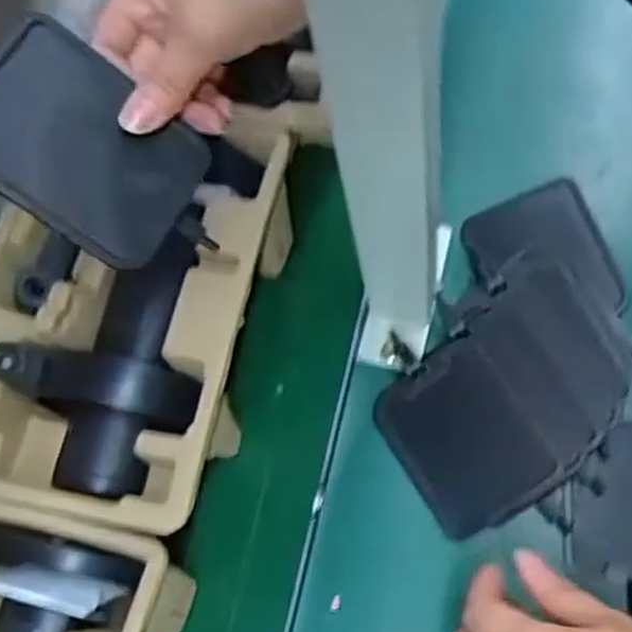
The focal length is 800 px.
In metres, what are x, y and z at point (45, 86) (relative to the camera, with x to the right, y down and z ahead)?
(-0.119, -0.101, 0.376)

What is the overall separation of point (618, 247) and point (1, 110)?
0.387 metres

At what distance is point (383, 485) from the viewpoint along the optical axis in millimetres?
495

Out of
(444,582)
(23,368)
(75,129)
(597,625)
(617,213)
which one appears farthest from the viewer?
(617,213)

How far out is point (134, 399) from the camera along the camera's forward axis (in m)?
0.415

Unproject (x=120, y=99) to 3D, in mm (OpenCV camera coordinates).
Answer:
(-89, -100, 389)

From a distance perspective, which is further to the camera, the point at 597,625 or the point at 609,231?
the point at 609,231

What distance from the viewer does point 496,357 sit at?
46.9 centimetres

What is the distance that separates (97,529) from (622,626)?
24.6cm

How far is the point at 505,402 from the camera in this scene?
46.3 cm

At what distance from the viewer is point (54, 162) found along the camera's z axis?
376 millimetres

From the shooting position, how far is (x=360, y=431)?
0.500 metres

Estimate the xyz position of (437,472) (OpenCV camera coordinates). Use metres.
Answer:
(0.073, 0.094, 0.471)

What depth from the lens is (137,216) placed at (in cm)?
38.8

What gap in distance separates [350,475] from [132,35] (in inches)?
10.81

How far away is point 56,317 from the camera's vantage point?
0.434 metres

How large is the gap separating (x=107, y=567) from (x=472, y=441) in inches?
8.35

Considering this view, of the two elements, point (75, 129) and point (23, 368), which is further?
point (23, 368)

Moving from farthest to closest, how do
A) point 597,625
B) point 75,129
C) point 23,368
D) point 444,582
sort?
point 444,582
point 23,368
point 75,129
point 597,625

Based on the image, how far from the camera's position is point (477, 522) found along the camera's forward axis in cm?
46.3

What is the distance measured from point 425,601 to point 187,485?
0.178 m

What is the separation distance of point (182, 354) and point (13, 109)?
5.29 inches

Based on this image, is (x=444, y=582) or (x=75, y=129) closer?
(x=75, y=129)
